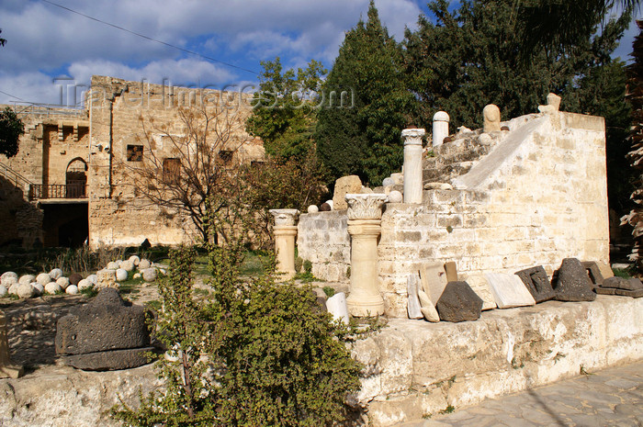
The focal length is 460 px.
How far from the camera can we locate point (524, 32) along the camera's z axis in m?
8.72

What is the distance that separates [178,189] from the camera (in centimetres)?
1421

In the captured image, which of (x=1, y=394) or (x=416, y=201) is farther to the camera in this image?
(x=416, y=201)

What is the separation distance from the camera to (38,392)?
3.18 meters

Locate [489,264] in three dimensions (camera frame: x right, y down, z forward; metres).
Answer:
(2.45, 0.74, 6.69)

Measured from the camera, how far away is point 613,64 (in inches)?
708

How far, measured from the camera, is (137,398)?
3.52m

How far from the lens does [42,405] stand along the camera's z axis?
3.18 meters

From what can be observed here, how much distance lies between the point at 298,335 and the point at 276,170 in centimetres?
1109

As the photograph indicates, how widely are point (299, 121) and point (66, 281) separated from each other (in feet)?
38.7

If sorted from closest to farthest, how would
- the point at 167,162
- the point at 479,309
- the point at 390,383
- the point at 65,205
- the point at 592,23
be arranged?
the point at 390,383, the point at 479,309, the point at 592,23, the point at 167,162, the point at 65,205

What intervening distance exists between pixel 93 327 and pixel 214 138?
1541 cm

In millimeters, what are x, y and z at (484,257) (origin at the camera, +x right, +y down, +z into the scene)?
(2365, 640, 6637)

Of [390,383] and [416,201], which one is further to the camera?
[416,201]

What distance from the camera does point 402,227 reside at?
5.86 meters

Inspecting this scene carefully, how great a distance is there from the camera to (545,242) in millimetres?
7418

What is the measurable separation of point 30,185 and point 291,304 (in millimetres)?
21172

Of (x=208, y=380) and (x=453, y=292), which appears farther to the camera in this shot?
(x=453, y=292)

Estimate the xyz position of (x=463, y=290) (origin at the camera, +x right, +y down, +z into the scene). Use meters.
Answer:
(1.67, 0.91, 5.38)

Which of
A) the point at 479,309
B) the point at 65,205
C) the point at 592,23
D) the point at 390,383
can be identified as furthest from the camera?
the point at 65,205

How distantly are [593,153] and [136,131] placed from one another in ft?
51.8

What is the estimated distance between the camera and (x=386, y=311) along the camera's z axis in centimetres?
584

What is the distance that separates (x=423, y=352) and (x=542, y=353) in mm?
1911
